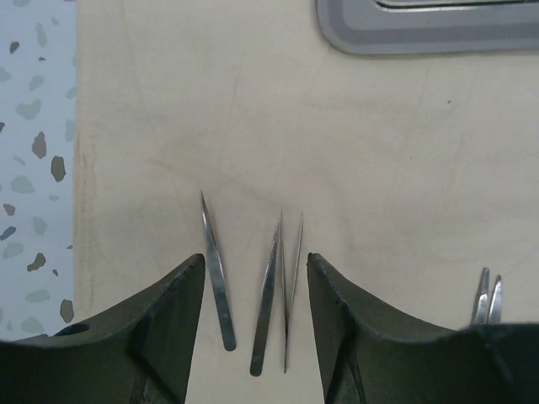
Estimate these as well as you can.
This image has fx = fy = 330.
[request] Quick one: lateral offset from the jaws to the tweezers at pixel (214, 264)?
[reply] left 0.040 meters
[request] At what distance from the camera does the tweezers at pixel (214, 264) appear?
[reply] approx. 0.263 meters
